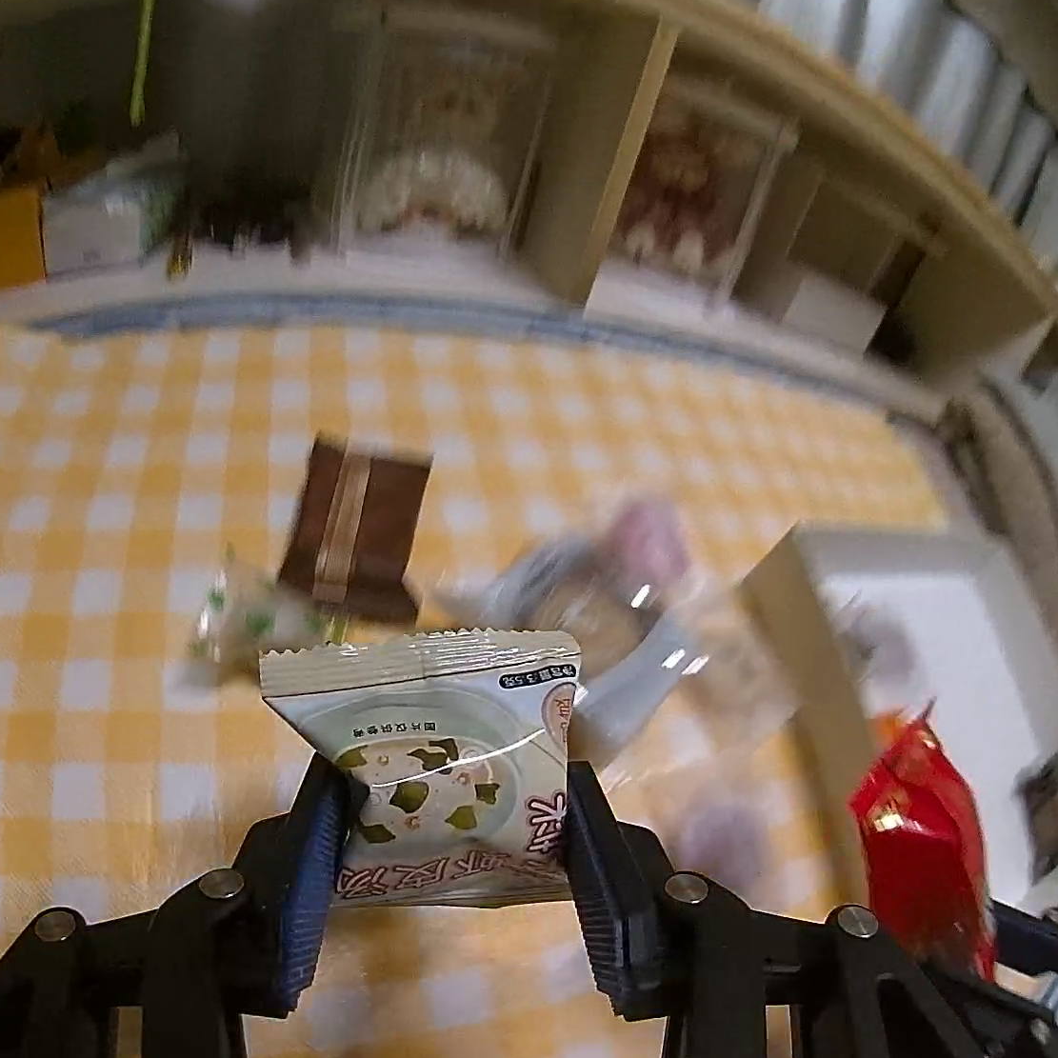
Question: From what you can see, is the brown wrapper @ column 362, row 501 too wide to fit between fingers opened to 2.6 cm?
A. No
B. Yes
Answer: B

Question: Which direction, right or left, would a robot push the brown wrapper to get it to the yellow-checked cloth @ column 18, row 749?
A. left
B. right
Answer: A

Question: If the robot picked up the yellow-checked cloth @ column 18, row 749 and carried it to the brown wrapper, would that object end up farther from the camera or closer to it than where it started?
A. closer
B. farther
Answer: B

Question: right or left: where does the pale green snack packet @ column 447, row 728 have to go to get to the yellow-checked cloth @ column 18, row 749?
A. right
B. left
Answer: B

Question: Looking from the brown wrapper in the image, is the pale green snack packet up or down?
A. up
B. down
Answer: B

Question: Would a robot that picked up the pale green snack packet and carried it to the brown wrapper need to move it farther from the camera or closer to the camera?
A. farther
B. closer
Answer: A

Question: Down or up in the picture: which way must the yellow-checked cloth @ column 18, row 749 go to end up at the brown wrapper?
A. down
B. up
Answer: B

